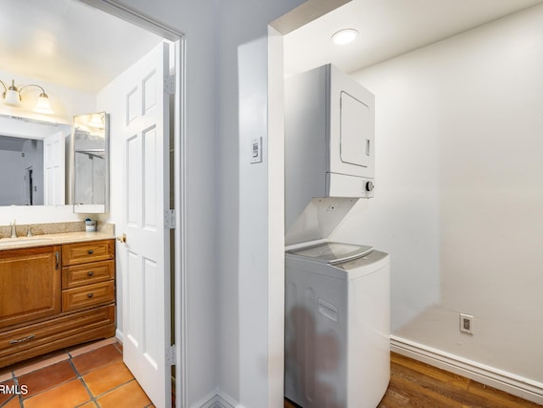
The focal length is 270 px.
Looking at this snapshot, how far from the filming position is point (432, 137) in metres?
2.05

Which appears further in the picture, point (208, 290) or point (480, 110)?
point (480, 110)

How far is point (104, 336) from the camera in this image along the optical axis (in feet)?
7.88

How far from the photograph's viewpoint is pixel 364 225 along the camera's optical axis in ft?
7.95

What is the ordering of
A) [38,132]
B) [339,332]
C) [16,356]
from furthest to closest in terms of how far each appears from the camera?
[38,132]
[16,356]
[339,332]

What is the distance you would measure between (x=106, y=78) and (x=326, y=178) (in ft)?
7.81

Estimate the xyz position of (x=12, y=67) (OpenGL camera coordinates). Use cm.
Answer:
(-224, 118, -228)

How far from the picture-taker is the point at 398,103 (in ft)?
7.25

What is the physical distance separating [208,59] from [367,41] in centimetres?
123

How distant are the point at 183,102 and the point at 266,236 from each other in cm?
82

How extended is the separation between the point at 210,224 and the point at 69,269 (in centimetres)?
154

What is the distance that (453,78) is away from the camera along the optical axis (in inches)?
76.7

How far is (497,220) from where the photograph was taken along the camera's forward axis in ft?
5.91

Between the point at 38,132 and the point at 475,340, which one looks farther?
the point at 38,132

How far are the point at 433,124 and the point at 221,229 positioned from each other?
1.75 metres

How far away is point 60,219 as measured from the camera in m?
2.64

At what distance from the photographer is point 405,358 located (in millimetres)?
2131

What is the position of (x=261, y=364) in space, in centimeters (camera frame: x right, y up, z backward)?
(-5, -80, -134)

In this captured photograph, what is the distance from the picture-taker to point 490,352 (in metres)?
1.83

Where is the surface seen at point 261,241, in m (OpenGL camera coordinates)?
(-0.05, -0.19, -1.34)

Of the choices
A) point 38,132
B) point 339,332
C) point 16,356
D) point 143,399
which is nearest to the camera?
point 339,332

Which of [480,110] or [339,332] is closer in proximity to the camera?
[339,332]

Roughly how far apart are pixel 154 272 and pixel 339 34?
201 centimetres
